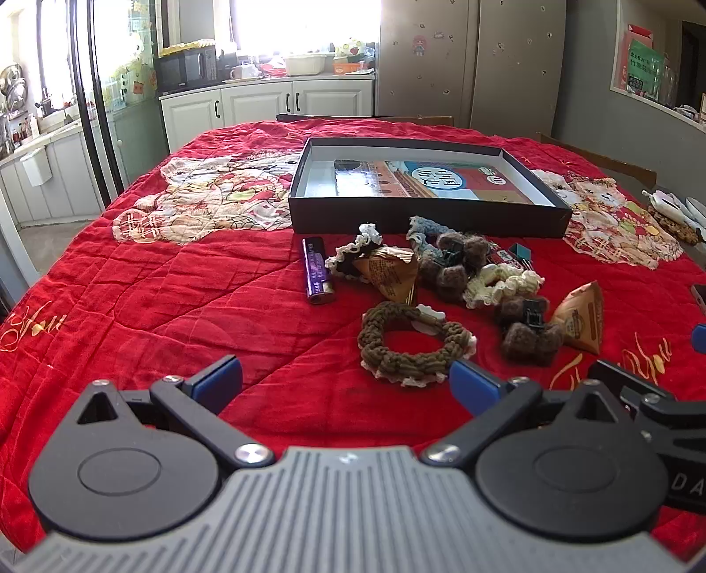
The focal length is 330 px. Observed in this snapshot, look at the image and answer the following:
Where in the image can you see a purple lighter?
[317,277]

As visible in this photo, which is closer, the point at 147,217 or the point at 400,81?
the point at 147,217

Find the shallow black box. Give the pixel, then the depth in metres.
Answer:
(426,206), 0.312 metres

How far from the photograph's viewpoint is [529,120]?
4.330 ft

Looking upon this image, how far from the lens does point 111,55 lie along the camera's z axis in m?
1.20

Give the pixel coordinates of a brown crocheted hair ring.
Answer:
[407, 347]

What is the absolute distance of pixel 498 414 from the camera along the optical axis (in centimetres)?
7.4

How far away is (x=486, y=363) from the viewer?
206mm

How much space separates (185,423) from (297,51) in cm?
225.0

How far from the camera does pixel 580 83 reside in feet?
3.54

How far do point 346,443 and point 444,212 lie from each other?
0.782 feet

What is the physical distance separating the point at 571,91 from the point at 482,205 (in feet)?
5.12

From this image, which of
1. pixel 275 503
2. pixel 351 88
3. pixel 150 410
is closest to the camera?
pixel 275 503

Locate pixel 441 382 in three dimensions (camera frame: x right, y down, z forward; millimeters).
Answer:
(58, 65, 195)

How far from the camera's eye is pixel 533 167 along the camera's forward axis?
1.702 feet

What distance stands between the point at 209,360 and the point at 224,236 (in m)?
0.16

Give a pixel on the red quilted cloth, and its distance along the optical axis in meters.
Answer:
(154, 282), 0.275 meters

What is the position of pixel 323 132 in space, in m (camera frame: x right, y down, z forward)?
(-0.054, -0.298, 0.616)

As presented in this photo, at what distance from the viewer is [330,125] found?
2.202 ft

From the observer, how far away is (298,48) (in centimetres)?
178.1

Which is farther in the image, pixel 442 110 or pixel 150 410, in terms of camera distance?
pixel 442 110
